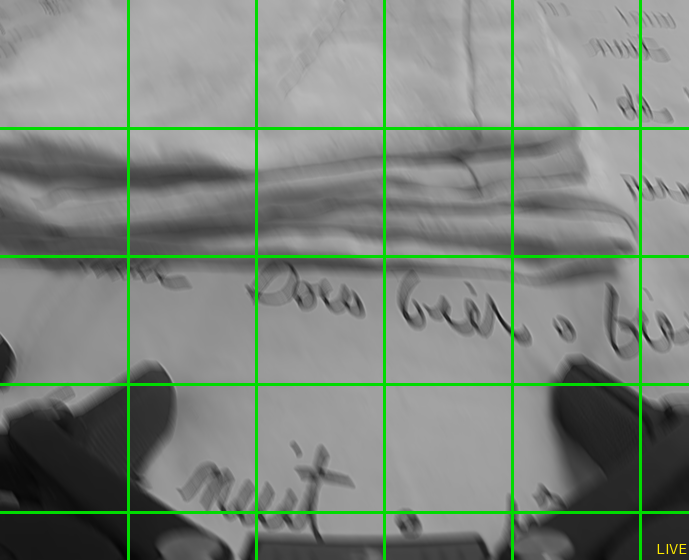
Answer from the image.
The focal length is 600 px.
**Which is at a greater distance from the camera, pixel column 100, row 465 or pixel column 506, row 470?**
pixel column 506, row 470

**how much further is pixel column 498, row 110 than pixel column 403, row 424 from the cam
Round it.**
0.04 meters

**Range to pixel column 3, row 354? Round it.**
0.15 meters

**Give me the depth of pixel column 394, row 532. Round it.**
0.11 meters

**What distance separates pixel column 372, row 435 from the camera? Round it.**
0.13 meters

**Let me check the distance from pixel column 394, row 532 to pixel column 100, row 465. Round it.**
0.06 meters

